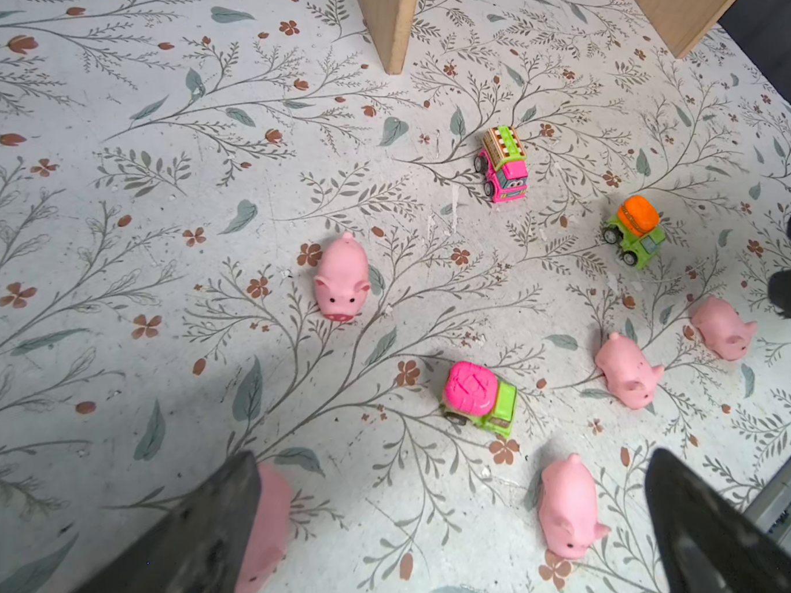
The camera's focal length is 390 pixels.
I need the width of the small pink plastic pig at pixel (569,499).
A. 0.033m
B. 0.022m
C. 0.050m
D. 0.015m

A. 0.033m

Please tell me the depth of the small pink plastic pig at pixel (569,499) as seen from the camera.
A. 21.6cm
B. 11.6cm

A. 21.6cm

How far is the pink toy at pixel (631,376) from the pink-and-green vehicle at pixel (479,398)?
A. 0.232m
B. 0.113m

B. 0.113m

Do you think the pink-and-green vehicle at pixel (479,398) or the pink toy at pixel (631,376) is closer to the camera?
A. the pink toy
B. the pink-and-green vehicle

B. the pink-and-green vehicle

